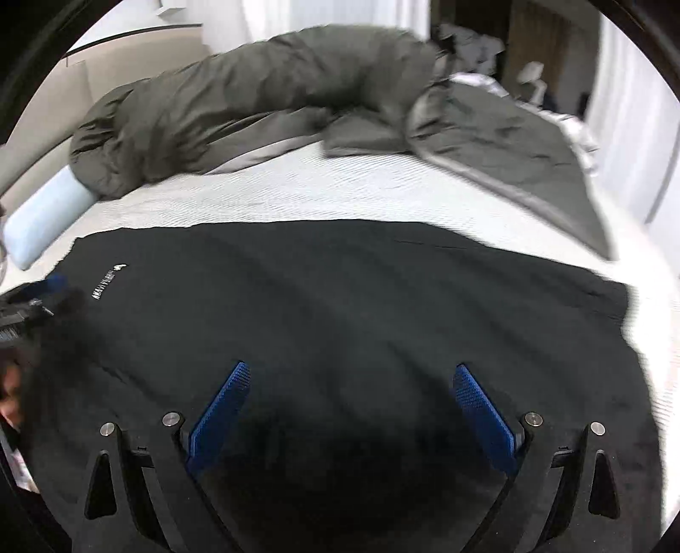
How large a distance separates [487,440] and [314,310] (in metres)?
0.124

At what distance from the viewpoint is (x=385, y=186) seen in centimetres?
34.8

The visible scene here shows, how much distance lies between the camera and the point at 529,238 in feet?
0.895

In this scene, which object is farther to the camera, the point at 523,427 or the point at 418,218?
the point at 418,218

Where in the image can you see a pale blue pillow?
(47, 217)

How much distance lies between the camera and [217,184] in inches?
15.19

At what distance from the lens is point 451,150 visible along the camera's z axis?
392 millimetres

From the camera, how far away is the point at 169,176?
43.0 cm

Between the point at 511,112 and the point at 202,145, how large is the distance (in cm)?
75.9

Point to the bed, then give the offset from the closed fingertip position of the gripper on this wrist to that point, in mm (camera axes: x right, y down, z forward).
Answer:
(323, 192), offset (-35, -173, 211)

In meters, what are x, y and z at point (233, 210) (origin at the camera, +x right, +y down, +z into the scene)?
(-0.157, -0.111, 0.321)

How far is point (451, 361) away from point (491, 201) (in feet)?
0.972

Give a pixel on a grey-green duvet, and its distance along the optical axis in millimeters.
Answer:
(264, 94), 397 millimeters

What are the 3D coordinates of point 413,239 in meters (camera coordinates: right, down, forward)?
(0.055, -0.043, 0.211)

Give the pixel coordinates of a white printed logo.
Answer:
(120,267)

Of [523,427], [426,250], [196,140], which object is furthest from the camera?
[196,140]

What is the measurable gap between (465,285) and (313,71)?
538mm

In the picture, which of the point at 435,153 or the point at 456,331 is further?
the point at 435,153

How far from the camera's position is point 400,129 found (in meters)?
0.419

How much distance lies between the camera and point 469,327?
0.158 m

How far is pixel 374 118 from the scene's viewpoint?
42.2 cm
